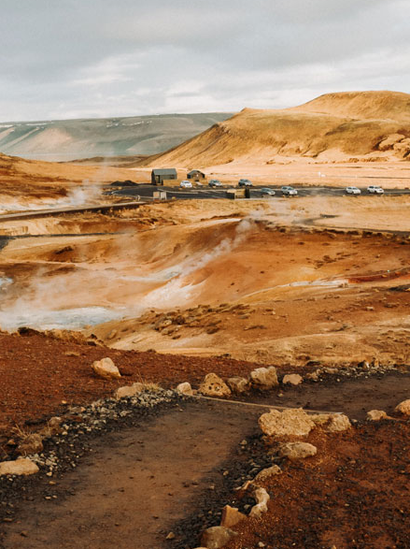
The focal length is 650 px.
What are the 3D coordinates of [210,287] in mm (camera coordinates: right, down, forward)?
(250, 843, 36989)

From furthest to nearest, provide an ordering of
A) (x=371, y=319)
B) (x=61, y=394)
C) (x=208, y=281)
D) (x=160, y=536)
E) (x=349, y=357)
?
(x=208, y=281)
(x=371, y=319)
(x=349, y=357)
(x=61, y=394)
(x=160, y=536)

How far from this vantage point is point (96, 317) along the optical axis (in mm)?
36193

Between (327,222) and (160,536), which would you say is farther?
(327,222)

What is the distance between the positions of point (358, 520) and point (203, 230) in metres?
41.3

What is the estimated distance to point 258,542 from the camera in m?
8.17

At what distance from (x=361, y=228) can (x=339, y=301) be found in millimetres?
18743

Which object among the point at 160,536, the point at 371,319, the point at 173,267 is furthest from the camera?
the point at 173,267

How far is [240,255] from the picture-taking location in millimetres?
40579

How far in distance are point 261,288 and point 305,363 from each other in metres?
15.9

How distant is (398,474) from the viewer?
407 inches

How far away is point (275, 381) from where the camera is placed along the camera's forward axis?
52.1 feet

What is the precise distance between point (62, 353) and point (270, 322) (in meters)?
9.90

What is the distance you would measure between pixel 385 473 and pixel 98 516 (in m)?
4.63

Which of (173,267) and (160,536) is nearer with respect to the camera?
(160,536)

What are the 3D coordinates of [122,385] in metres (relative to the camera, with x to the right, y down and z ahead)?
(-1.91, 2.59, 14.91)

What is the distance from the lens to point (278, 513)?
29.4 feet

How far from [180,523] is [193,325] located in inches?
750

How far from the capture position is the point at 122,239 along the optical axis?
5697cm

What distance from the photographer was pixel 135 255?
52.7m

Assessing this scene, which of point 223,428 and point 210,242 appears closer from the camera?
point 223,428

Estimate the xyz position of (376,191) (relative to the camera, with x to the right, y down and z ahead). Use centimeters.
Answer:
(1814, -839, 7525)

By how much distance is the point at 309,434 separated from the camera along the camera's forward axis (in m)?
12.1
